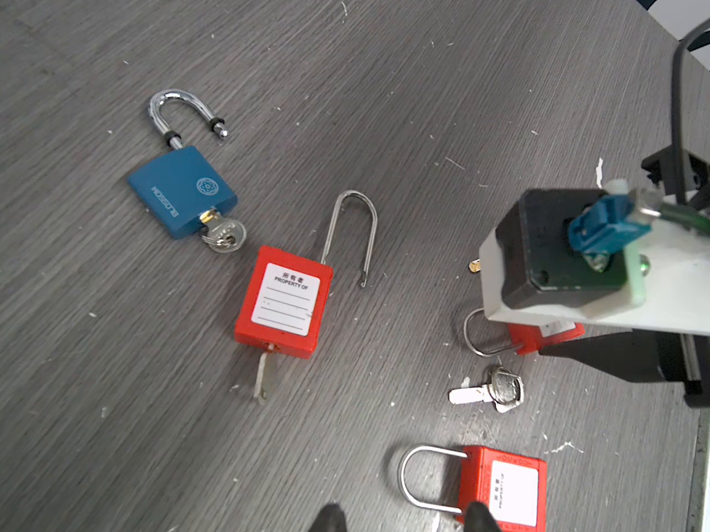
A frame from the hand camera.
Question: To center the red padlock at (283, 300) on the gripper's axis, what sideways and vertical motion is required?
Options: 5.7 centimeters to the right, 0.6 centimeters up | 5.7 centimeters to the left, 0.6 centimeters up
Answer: 5.7 centimeters to the left, 0.6 centimeters up

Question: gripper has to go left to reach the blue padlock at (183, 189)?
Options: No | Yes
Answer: Yes

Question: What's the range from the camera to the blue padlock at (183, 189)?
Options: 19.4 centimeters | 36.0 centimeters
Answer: 19.4 centimeters

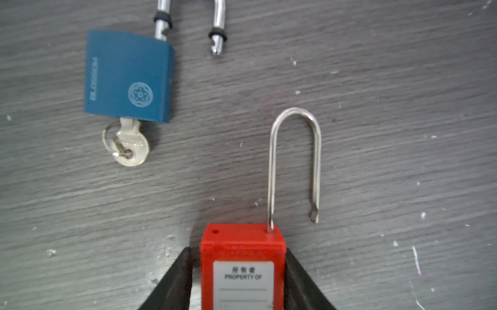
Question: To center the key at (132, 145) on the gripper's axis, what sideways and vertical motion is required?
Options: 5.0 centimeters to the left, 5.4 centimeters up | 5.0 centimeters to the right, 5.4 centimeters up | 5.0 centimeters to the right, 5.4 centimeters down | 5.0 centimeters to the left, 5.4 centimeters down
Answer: 5.0 centimeters to the left, 5.4 centimeters up

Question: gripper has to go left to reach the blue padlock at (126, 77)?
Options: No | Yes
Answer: Yes

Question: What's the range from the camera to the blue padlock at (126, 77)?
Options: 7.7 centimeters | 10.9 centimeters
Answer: 7.7 centimeters

